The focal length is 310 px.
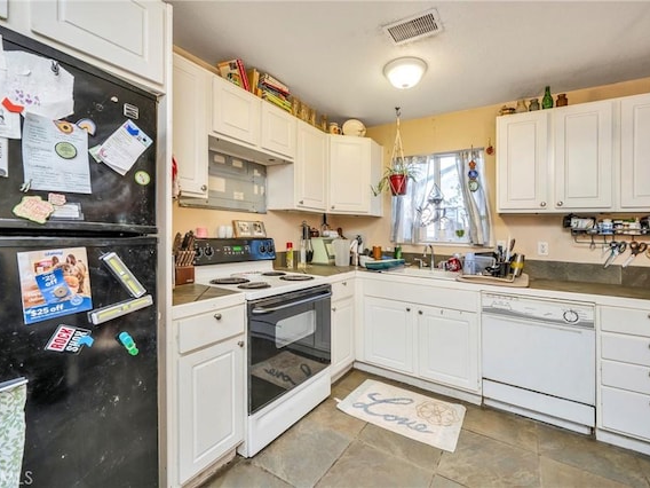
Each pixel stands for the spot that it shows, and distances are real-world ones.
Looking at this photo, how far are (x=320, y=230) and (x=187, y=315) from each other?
7.02 feet

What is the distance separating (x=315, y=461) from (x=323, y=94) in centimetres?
264

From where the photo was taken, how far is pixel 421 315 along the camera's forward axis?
8.00 feet

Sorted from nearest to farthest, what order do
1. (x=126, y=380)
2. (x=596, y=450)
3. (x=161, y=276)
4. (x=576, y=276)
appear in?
1. (x=126, y=380)
2. (x=161, y=276)
3. (x=596, y=450)
4. (x=576, y=276)

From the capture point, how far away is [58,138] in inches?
36.7

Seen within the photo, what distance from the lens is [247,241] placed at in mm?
2477

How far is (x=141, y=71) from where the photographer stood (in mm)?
1243

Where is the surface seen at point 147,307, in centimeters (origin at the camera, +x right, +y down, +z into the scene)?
(-66, 24, 117)

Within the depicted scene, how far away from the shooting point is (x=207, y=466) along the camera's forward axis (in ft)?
5.12

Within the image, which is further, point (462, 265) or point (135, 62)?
point (462, 265)

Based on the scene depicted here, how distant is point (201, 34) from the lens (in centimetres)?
188

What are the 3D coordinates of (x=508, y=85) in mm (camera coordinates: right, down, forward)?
(1435, -1236, 2402)

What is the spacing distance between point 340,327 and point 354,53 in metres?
1.99

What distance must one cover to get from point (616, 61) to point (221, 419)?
3269mm

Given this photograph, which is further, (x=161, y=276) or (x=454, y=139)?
(x=454, y=139)

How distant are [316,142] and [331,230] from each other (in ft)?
3.27

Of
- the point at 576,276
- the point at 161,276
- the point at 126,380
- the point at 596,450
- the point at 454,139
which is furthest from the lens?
the point at 454,139

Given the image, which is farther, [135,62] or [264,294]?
[264,294]

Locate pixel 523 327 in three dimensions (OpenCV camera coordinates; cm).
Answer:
(135, 56, 208)

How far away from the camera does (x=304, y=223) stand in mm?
3206

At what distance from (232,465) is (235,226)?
61.4 inches

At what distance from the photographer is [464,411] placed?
2198 millimetres

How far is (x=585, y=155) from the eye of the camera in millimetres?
2172
